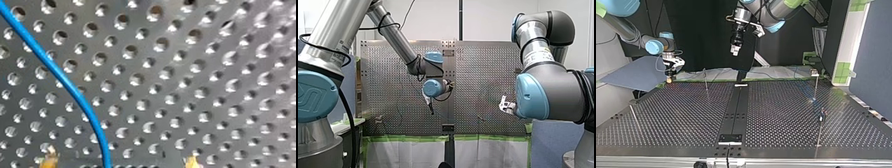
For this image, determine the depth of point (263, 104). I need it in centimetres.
26.8 centimeters.
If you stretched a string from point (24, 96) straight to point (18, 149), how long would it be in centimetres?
5.0 centimeters.
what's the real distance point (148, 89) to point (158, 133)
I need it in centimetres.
3.8 centimeters.
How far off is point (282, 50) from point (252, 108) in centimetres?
4.4 centimeters.
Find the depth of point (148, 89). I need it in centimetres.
25.7 centimeters.
